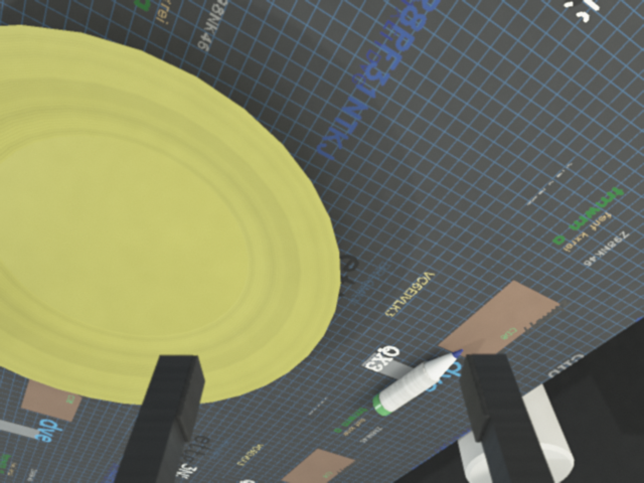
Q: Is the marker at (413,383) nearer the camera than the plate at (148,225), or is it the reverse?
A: the plate
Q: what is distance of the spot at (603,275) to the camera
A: 10.9 inches
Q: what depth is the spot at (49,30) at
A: 6.9 inches
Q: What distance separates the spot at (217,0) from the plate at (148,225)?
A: 4.9 inches
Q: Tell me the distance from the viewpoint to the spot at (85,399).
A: 14.6 inches
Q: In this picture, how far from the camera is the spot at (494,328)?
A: 12.2 inches
